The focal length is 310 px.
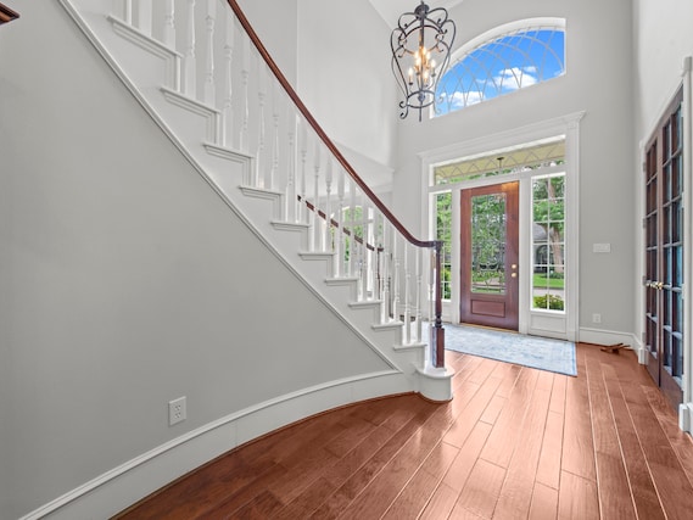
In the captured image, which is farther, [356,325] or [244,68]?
[356,325]

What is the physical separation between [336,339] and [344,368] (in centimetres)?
22

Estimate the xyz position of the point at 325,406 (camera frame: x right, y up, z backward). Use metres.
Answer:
(-0.14, -0.95, -2.00)

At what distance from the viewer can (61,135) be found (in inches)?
42.6

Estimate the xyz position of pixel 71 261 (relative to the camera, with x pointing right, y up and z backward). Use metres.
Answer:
(-1.00, 0.00, -1.11)

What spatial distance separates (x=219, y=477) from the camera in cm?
141

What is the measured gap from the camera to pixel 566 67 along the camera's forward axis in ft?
12.6

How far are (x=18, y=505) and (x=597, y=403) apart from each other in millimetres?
3048

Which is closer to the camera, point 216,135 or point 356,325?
point 216,135

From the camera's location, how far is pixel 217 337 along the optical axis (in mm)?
1543

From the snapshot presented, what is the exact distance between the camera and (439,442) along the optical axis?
170cm

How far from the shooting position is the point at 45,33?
1.04 m

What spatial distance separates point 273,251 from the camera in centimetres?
175

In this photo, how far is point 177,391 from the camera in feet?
4.62

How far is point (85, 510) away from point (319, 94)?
12.5 feet

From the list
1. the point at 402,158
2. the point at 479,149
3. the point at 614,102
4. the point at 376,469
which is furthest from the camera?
the point at 402,158

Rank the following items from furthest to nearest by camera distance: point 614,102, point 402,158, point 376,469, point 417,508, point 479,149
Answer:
1. point 402,158
2. point 479,149
3. point 614,102
4. point 376,469
5. point 417,508

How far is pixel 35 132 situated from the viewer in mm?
1030

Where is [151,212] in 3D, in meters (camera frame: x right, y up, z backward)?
(-0.83, 0.20, -1.31)

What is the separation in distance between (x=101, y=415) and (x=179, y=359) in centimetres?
32

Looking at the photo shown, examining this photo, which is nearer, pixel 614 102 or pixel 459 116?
pixel 614 102

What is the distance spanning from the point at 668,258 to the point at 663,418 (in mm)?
1155

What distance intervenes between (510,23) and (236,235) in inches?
196
